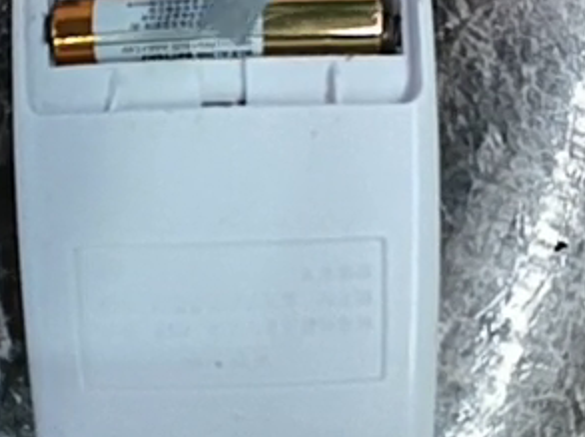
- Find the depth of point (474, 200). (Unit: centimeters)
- 10.1cm
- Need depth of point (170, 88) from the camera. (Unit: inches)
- 3.2in
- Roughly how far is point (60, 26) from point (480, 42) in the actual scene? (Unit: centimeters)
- 6.1cm
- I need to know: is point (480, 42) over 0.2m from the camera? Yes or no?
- no
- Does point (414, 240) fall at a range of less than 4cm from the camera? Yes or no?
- no
